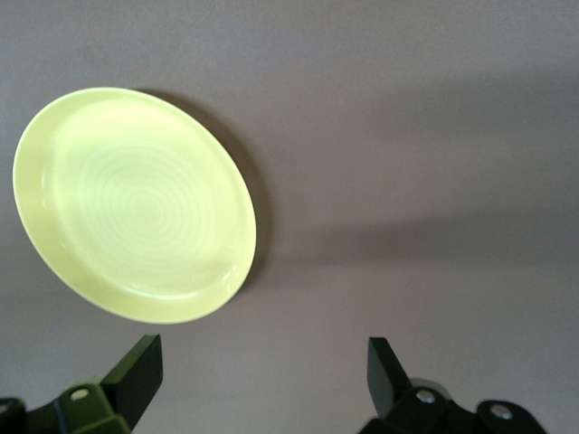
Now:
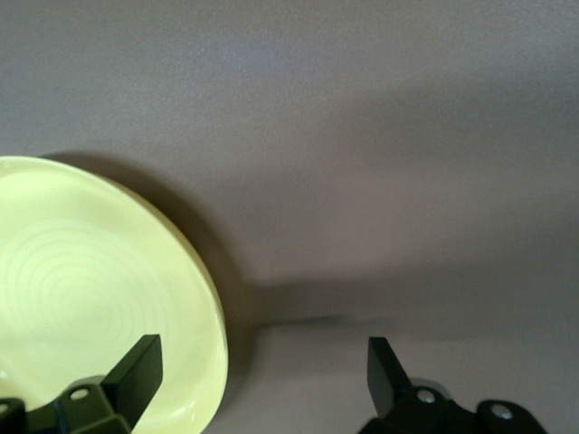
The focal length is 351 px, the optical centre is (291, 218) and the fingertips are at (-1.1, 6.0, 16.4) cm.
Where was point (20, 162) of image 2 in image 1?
[130, 94]
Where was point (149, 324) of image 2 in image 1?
[193, 228]
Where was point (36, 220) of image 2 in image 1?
[121, 136]
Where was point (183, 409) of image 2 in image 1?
[205, 291]
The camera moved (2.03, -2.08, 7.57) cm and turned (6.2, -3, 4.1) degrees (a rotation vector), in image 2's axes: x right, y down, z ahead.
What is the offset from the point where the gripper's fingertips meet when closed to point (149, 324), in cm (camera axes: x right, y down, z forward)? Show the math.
Match in image 1: (193, 228)
Lens distortion: small
Without the rotation = (193, 228) rotated by (-6.2, 3, -4.1) degrees = (214, 272)
Parallax in x = 214 - 149 = 65 px
Pixels from centre = 214 - 291 = -77 px
Depth = (focal length * move right - pixels from centre * move ahead) / parallax = (351 * 2.03 - (-77) * 7.57) / 65 = (712.53 - (-582.89)) / 65 = 1295.42 / 65 = 19.9 cm
Right of the camera = (x - centre x) * depth / focal length = (149 - 291) * 19.9 / 351 = -8.1 cm
Down from the camera = (y - centre y) * depth / focal length = (324 - 218) * 19.9 / 351 = 6.0 cm
Offset = (right, down, depth) - fingertips = (-8.1, 6.0, 19.9) - (-1.1, 6.0, 16.4) = (-7.0, 0.0, 3.5) cm
Between the fingers? no
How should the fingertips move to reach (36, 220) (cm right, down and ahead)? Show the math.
Match in image 1: (121, 136)
Lens distortion: small
Without the rotation = (121, 136) rotated by (-6.2, 3, -4.1) degrees = (142, 188)
Parallax in x = 142 - 36 = 106 px
Pixels from centre = 142 - 291 = -149 px
Depth = (focal length * move right - pixels from centre * move ahead) / parallax = (351 * 2.03 - (-149) * 7.57) / 106 = (712.53 - (-1127.93)) / 106 = 1840.46 / 106 = 17.4 cm
Right of the camera ≈ -12.8 cm
Down from the camera ≈ 0.1 cm
Offset = (right, down, depth) - fingertips = (-12.8, 0.1, 17.4) - (-1.1, 6.0, 16.4) = (-11.7, -5.9, 1.0) cm
Between the fingers? no
